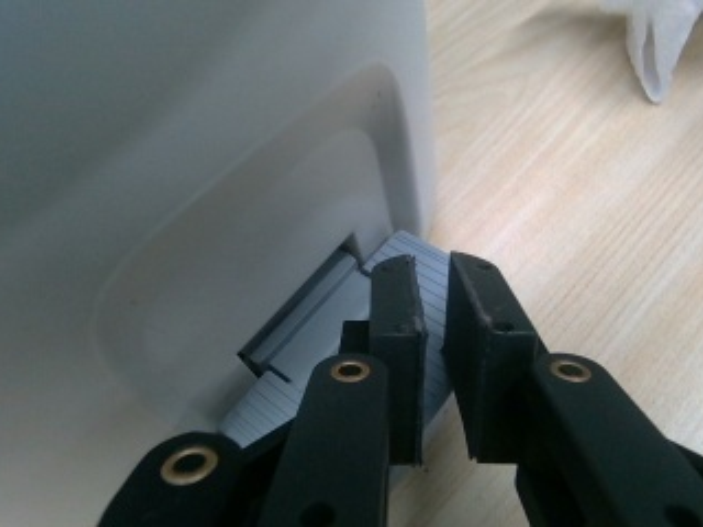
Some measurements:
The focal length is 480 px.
Q1. how far away is pixel (x=143, y=297) from the grey ribbed pedal at (x=253, y=413)
In cm, please. Format: JSON
A1. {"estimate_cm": 3.4}

Q2. Depth ordering question: the grey ribbed pedal at (x=253, y=413) in front of pixel (x=236, y=20) relative to the camera? Format: JSON
A2. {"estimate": false}

Q3. i need the depth for pixel (x=143, y=297)
In cm, please. Format: JSON
A3. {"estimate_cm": 6.6}

